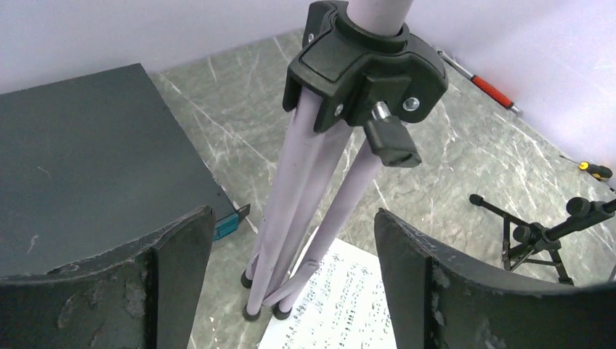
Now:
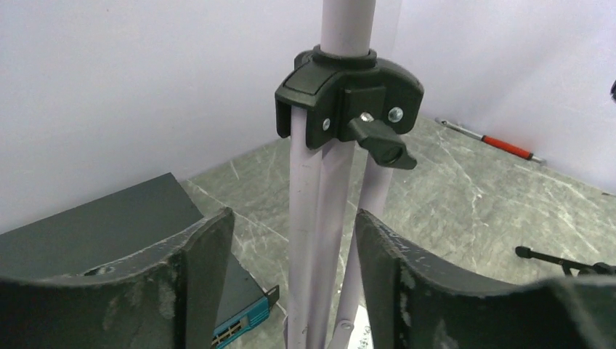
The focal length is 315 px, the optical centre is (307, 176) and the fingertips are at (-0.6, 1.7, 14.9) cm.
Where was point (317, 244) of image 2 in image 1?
[299, 204]
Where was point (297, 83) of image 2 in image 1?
[316, 62]
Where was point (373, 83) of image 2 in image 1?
[398, 69]
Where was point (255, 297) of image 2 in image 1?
[226, 213]
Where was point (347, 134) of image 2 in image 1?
[357, 121]
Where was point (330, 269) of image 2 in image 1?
[306, 220]
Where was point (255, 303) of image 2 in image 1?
[226, 219]
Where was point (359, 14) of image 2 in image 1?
out of view
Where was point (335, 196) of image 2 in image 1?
[325, 164]
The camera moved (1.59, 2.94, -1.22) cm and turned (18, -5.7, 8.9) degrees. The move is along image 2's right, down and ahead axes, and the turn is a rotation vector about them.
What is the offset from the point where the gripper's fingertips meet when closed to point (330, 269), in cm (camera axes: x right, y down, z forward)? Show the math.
In image 1: (306, 220)
Lens distortion: small
Without the rotation = (306, 220) rotated by (-18, 5.7, -8.9) degrees = (355, 327)
Disparity in y = 327 - 269 = 58 px
Pixels from centre = 327 - 176 = 151 px
Depth = (focal length * move down - pixels from centre * move ahead) / disparity = (315 * 2.94 - 151 * (-1.22)) / 58 = (926.1 - (-184.22)) / 58 = 1110.32 / 58 = 19.1 cm
Right of the camera = (x - centre x) * depth / focal length = (330 - 307) * 19.1 / 315 = 1.4 cm
Down from the camera = (y - centre y) * depth / focal length = (269 - 176) * 19.1 / 315 = 5.6 cm
From the fingertips = (right, down, depth) - fingertips = (1.4, 5.6, 19.1) - (-0.6, 1.7, 14.9) = (2.0, 3.9, 4.2) cm
Between the fingers? no
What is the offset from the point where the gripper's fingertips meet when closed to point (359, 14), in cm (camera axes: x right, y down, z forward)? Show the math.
In image 1: out of view, so can't triangulate
Depth ≈ 13.1 cm
Right of the camera = (x - centre x) * depth / focal length = (359 - 307) * 13.1 / 315 = 2.2 cm
Down from the camera = (y - centre y) * depth / focal length = (14 - 176) * 13.1 / 315 = -6.7 cm
From the fingertips = (right, down, depth) - fingertips = (2.2, -6.7, 13.1) - (-0.6, 1.7, 14.9) = (2.8, -8.4, -1.8) cm
Between the fingers? no
